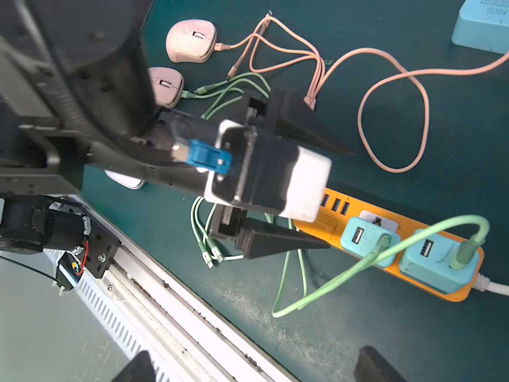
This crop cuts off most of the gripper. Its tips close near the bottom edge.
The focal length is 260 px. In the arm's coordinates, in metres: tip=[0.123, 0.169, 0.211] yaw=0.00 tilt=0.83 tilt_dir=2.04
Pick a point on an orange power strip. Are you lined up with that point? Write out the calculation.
Orange power strip: pixel (343, 207)
Spot straight below the gripper: (337, 321)
Error right in the image ≈ 0.018 m
Error up in the image ≈ 0.102 m
Image right, in the arm's axes = (cos(yaw), sin(yaw)) = (cos(0.00), sin(0.00)) = (1.000, 0.000)
Image up, in the arm's axes = (-sin(yaw), cos(yaw)) = (0.000, 1.000)
Move = error right × image right + error up × image up = 0.018 × (1.000, 0.000) + 0.102 × (0.000, 1.000) = (0.018, 0.102) m
Target = tip + move = (0.123, 0.169) + (0.018, 0.102) = (0.141, 0.271) m
Length of the move = √(0.018² + 0.102²) = 0.104 m
Lined up (within 0.02 m)? 0.104 ≥ 0.02, so no
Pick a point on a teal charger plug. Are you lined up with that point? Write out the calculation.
Teal charger plug: pixel (426, 259)
Spot straight below the gripper: (337, 321)
Error right in the image ≈ 0.074 m
Error up in the image ≈ 0.048 m
Image right, in the arm's axes = (cos(yaw), sin(yaw)) = (cos(0.00), sin(0.00)) = (1.000, 0.000)
Image up, in the arm's axes = (-sin(yaw), cos(yaw)) = (0.000, 1.000)
Move = error right × image right + error up × image up = 0.074 × (1.000, 0.000) + 0.048 × (0.000, 1.000) = (0.074, 0.048) m
Target = tip + move = (0.123, 0.169) + (0.074, 0.048) = (0.197, 0.217) m
Length of the move = √(0.074² + 0.048²) = 0.088 m
Lined up (within 0.02 m)? 0.088 ≥ 0.02, so no
